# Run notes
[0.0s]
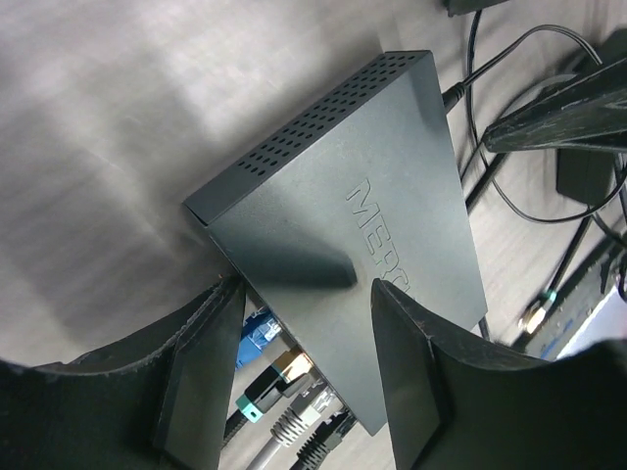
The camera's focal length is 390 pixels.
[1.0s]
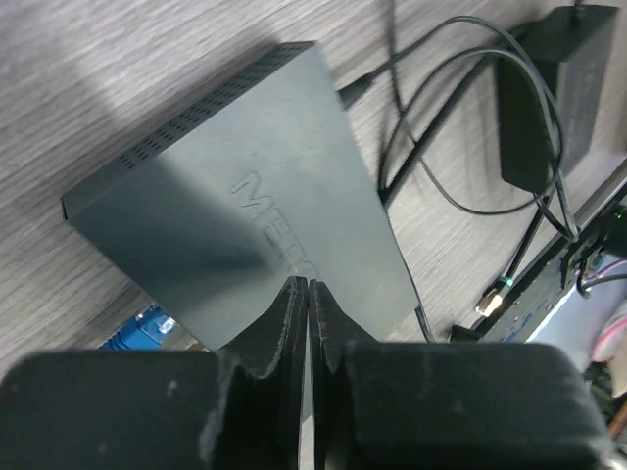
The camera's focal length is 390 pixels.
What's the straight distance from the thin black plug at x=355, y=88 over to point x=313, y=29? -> ~3 cm
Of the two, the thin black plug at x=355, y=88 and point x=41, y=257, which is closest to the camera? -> point x=41, y=257
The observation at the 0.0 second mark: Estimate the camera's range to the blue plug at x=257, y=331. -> ~14 cm
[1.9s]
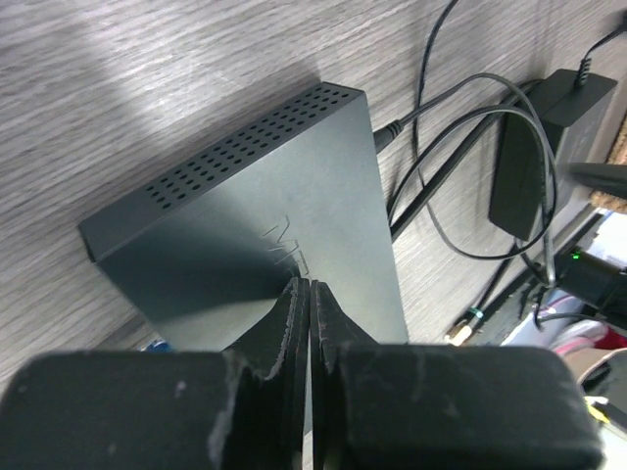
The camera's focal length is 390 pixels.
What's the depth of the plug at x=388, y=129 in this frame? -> ~16 cm
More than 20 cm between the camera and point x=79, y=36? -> nope
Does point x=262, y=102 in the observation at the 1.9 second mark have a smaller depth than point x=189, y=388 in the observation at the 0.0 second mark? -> nope
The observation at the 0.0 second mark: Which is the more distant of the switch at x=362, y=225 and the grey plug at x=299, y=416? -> the grey plug
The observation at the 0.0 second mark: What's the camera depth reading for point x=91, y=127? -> ~10 cm
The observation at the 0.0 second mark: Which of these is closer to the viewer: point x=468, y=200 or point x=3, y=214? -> point x=3, y=214
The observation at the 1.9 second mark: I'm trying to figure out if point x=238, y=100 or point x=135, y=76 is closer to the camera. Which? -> point x=135, y=76
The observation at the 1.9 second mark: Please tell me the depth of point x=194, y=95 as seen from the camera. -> ~12 cm
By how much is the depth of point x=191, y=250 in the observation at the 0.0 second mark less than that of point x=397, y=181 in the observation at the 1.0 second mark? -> 7 cm
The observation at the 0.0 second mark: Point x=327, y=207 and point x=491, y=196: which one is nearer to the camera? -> point x=327, y=207
